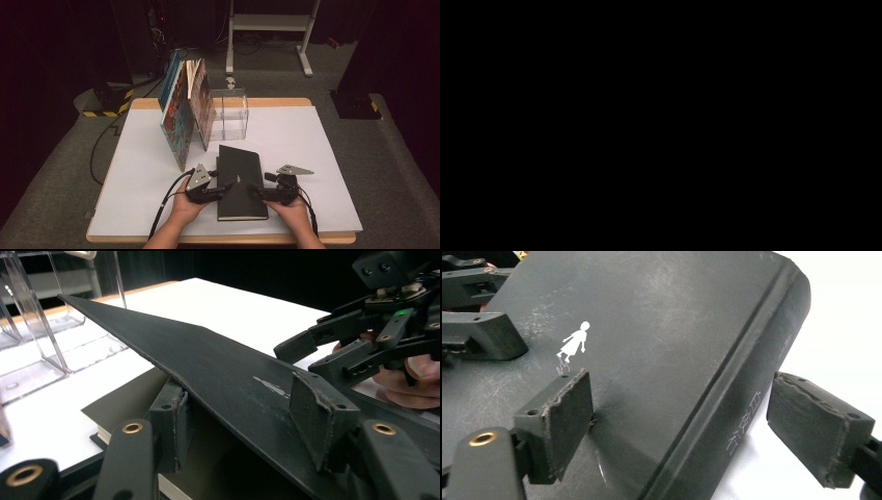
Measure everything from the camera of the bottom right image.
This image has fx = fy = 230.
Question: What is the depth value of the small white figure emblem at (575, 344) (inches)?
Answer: About 4.6 in

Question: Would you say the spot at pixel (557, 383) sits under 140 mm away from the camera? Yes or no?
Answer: Yes

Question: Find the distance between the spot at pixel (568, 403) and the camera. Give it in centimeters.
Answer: About 7.0 cm

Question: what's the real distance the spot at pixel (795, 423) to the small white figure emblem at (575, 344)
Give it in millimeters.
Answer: About 105 mm

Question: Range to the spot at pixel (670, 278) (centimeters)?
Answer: About 11.3 cm

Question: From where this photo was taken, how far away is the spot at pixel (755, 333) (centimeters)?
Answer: About 10.1 cm

